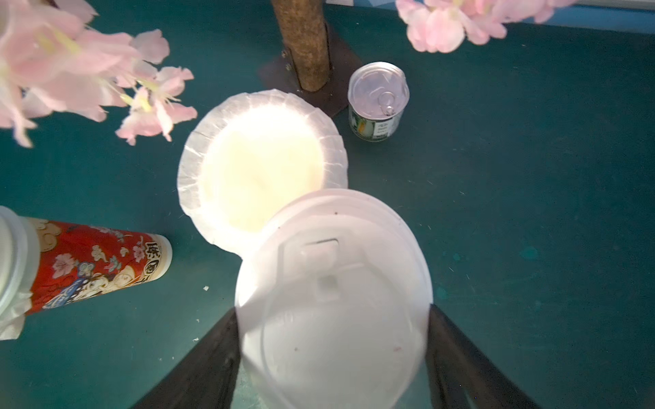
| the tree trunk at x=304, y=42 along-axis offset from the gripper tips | 25.6 centimetres |
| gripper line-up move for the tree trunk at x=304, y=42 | left: 2.8 centimetres, up: 11.9 centimetres |
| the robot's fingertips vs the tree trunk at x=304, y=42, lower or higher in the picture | lower |
